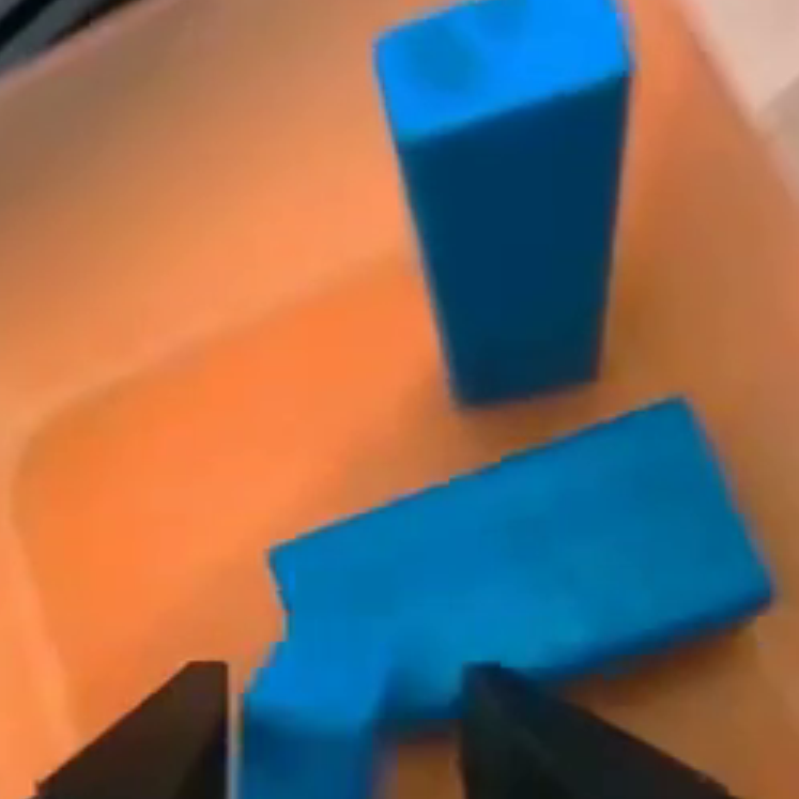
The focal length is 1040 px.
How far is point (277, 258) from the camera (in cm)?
19.1
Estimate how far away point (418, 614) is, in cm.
13.9
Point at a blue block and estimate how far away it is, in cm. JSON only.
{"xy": [505, 72], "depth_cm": 10.2}
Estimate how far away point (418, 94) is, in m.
0.105
